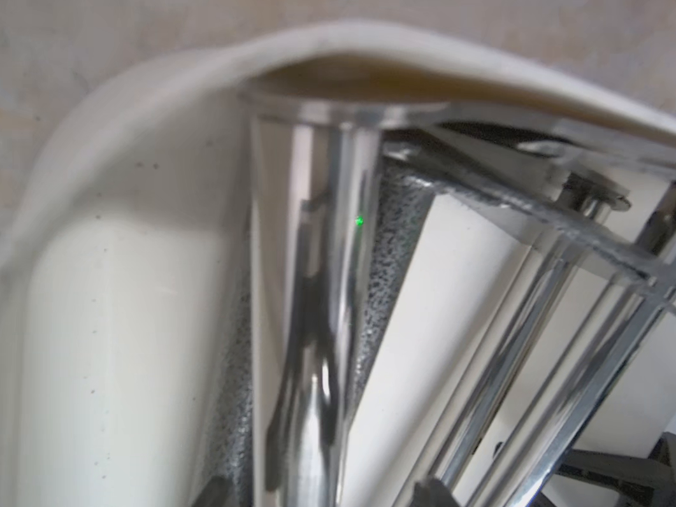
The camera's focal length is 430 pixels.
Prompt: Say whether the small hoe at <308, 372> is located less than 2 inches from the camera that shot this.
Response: No.

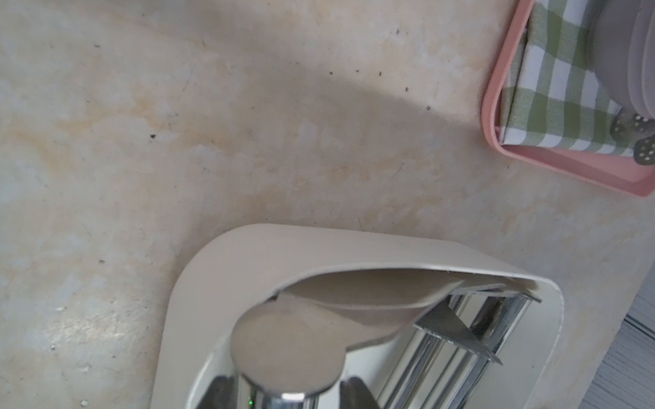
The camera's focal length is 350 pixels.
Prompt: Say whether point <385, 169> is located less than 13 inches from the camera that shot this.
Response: Yes.

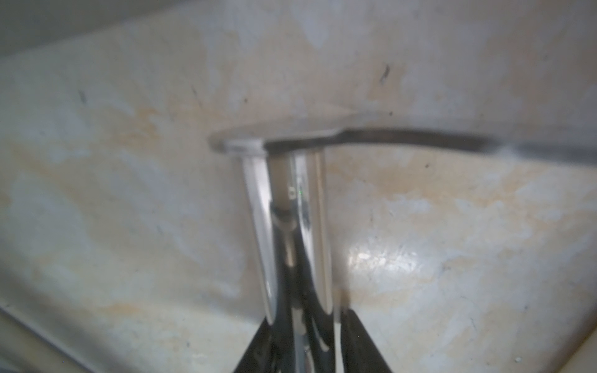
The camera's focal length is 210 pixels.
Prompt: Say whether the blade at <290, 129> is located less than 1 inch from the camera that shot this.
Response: No.

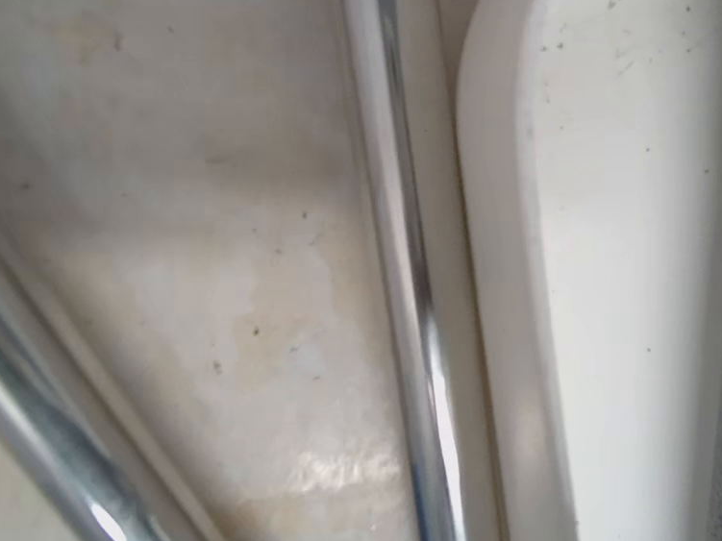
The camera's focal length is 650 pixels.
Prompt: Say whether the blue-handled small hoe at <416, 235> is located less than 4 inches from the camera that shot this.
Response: No.

